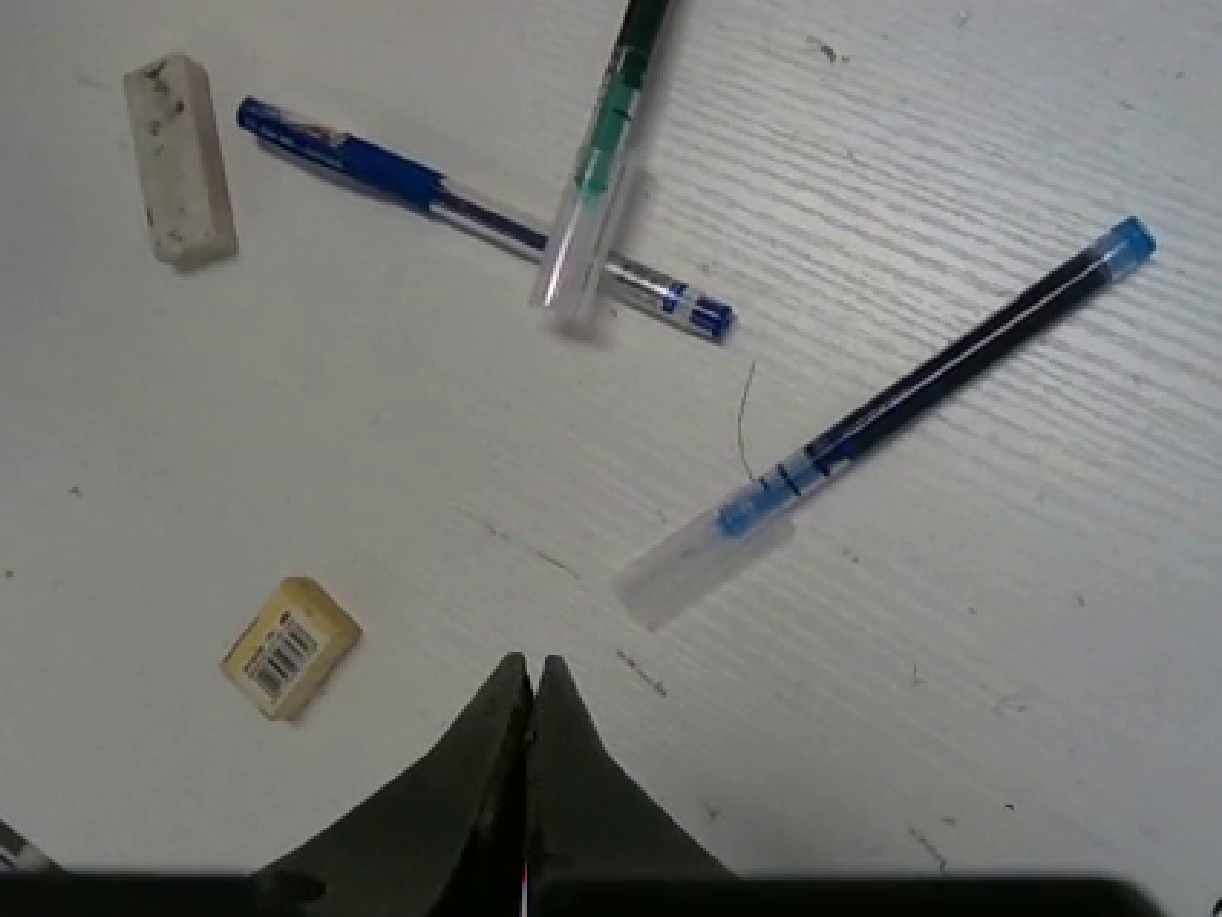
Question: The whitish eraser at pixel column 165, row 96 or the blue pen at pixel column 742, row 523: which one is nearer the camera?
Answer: the blue pen

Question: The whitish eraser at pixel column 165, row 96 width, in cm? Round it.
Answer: about 2 centimetres

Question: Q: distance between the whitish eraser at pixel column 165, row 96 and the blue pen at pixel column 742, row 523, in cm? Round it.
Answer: about 20 centimetres

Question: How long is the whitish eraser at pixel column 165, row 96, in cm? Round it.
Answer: about 6 centimetres

